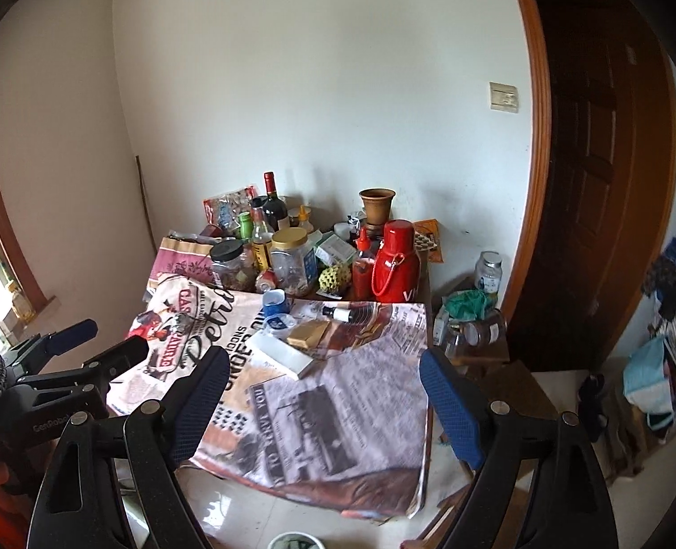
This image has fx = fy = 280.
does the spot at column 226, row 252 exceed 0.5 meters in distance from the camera yes
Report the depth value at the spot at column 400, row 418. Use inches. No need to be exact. Approximately 15 inches.
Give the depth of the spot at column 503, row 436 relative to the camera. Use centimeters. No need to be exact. 6 centimeters from the camera.
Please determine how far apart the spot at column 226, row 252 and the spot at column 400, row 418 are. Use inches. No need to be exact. roughly 21 inches
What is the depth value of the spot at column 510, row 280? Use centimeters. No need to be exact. 87 centimeters from the camera.
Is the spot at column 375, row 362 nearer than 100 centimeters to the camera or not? yes
